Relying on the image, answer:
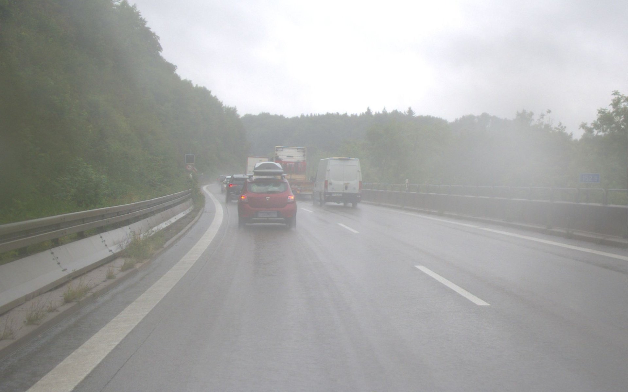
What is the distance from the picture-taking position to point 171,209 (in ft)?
103

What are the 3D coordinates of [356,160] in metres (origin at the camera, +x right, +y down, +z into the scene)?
(2.25, -1.58, 57.00)

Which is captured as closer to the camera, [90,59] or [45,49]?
[45,49]

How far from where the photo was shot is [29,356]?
31.4 ft

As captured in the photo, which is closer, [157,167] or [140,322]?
[140,322]

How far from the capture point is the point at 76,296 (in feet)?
41.4

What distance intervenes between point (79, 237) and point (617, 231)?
1397 cm

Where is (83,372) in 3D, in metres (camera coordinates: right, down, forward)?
(-1.85, 1.46, 9.07)

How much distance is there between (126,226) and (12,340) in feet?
39.7

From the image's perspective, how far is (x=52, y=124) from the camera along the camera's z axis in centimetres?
3641

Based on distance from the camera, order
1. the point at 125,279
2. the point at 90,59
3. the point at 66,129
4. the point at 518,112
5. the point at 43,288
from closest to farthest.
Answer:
the point at 43,288 < the point at 125,279 < the point at 518,112 < the point at 66,129 < the point at 90,59

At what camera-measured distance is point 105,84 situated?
5448cm

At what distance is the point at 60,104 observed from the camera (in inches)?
1703

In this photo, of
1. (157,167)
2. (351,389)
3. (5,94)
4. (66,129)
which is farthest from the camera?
(157,167)

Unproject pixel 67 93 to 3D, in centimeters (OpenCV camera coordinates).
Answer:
(-942, -379, 4322)

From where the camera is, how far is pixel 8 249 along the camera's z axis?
40.5ft

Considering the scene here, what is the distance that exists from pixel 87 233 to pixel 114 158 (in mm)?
22709

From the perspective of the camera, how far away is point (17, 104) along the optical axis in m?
33.0

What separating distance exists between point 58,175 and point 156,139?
33304mm

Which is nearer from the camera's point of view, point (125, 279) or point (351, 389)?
point (351, 389)

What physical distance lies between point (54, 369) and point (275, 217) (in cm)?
2303

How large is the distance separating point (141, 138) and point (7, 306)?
1788 inches

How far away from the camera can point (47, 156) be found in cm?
3205
